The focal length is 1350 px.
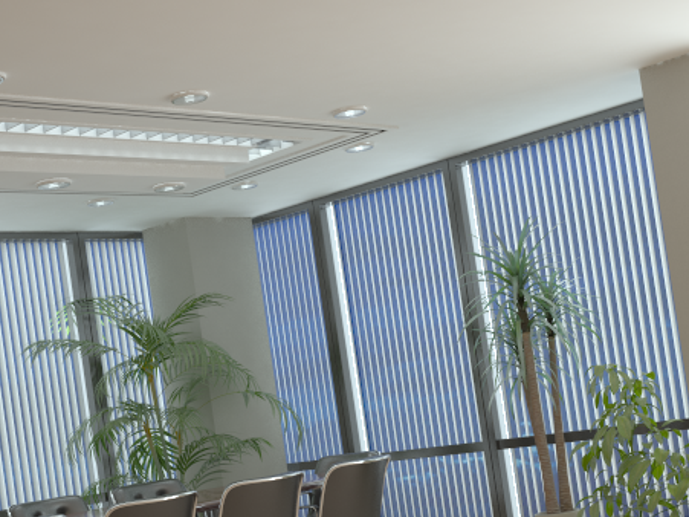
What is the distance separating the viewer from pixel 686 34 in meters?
8.02

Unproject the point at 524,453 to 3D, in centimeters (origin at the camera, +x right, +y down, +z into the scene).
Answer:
(142, 153, 1055)

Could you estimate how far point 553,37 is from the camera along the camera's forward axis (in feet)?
25.0

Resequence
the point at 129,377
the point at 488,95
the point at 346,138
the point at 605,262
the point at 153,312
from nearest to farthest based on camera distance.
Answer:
the point at 488,95 → the point at 346,138 → the point at 605,262 → the point at 129,377 → the point at 153,312

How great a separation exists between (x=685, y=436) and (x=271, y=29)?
15.4 feet

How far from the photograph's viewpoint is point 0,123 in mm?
7801

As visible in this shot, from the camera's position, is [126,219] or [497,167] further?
[126,219]

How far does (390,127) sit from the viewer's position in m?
9.29

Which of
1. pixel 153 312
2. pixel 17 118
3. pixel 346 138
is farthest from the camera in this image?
pixel 153 312

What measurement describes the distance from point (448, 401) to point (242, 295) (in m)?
2.19

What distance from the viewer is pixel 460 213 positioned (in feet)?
35.3

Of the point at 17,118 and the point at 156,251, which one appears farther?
the point at 156,251

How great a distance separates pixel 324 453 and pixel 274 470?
0.48 metres

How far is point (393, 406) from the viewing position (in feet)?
37.6

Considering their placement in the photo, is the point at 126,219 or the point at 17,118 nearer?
the point at 17,118

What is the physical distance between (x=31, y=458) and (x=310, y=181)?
324 cm

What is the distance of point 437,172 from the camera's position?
36.2 ft

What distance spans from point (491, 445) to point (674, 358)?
5.50 ft

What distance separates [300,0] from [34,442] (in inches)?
237

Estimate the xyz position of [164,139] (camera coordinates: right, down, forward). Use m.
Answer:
(-1.16, -0.75, 8.69)

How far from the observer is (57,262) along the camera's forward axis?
1163cm

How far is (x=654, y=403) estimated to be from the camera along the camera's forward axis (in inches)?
383

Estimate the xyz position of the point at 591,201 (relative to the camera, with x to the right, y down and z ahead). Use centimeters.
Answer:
(182, -41, 1010)
